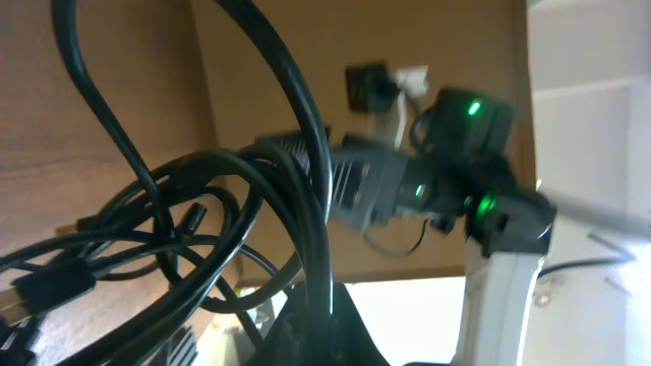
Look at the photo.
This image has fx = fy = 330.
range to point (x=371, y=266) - 92 centimetres
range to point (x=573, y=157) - 202 centimetres
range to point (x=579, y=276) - 233 centimetres
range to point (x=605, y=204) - 205 centimetres
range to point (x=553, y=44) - 182 centimetres
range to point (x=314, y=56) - 84 centimetres
